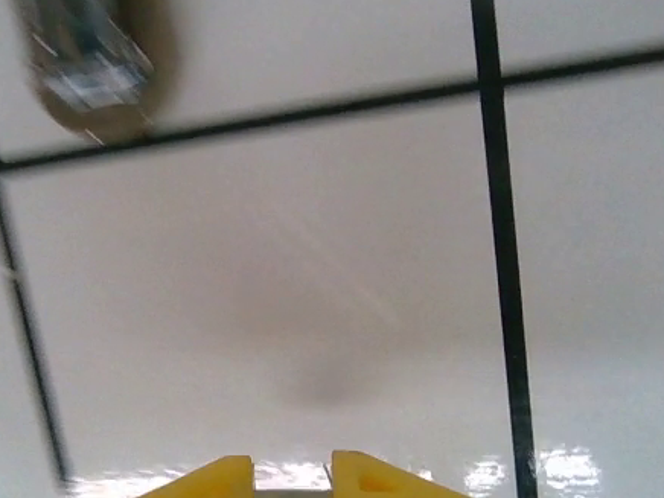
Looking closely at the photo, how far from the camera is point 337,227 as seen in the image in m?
0.12

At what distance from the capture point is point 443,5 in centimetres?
10.8

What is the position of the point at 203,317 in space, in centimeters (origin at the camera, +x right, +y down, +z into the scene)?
(-2.6, 1.4, 12.1)

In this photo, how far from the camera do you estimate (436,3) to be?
10.8 centimetres

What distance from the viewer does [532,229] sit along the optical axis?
0.11 m

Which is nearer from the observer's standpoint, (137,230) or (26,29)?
(26,29)

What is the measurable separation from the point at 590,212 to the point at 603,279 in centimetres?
1.3

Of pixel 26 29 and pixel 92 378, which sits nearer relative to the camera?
pixel 26 29

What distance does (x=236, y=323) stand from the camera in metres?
0.12

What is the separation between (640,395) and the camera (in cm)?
11.7

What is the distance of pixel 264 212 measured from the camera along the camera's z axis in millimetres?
117

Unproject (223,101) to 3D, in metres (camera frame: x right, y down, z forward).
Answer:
(-0.021, -0.028, 0.113)

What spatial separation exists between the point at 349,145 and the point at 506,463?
7.0cm

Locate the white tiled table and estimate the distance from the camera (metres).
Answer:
(325, 277), 0.118 metres

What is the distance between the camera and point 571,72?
4.26 inches

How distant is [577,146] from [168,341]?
0.285 feet

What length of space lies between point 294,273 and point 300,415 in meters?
0.03
